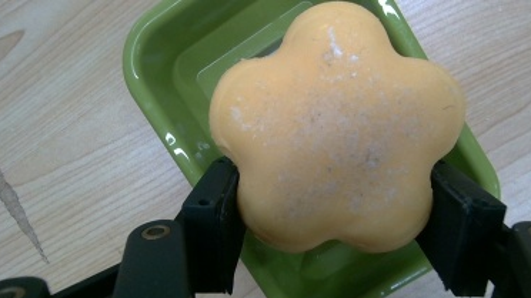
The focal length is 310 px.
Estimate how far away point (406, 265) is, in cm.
11.7
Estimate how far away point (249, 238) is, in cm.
10.0
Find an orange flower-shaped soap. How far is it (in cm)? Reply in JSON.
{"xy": [336, 113], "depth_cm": 7.0}
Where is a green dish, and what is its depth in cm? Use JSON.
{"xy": [193, 36], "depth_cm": 12.4}
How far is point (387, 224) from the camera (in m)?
0.074
